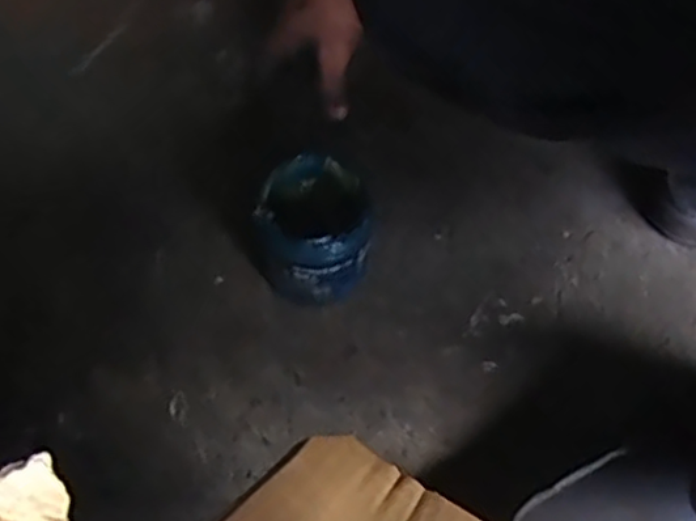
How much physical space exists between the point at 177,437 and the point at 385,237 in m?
0.247

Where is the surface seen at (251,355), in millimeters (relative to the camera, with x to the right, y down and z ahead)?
(-79, 78, 666)

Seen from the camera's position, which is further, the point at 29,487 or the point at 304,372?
the point at 304,372

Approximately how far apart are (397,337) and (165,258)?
21.5 centimetres

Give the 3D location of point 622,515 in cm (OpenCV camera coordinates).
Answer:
(19.1, 17.7, 56.2)

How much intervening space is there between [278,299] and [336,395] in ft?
0.323

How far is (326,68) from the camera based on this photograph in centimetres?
65.5

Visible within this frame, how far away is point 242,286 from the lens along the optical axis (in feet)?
2.264

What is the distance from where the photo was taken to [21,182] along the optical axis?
2.516 feet

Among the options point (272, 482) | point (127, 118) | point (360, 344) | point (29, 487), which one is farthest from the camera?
point (127, 118)

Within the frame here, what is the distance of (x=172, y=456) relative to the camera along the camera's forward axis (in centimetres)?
62.2

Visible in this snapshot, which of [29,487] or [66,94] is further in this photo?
[66,94]

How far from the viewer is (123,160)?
0.779 m

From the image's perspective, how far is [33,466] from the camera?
1.087ft

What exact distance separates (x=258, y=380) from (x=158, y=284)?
0.125 metres

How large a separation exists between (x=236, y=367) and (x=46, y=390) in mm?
146

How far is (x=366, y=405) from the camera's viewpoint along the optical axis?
0.647 meters

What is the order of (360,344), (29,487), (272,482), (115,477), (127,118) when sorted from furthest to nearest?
(127,118), (360,344), (115,477), (272,482), (29,487)

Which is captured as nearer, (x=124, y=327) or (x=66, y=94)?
(x=124, y=327)

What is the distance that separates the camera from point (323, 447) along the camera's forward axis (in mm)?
419

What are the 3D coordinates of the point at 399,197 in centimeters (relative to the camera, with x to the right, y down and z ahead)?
(4.8, -5.9, 73.9)

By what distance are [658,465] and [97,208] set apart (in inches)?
20.83

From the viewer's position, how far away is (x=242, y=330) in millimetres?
676
